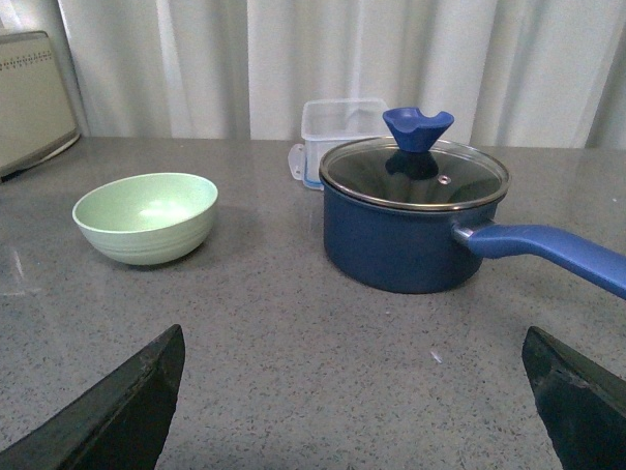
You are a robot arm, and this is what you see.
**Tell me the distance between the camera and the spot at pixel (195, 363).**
293 mm

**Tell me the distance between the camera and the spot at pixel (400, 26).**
645 mm

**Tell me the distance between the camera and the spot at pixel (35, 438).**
63 mm

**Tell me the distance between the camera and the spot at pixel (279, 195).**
544 mm

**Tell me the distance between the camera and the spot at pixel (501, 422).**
250 mm

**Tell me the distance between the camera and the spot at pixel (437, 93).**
692 mm

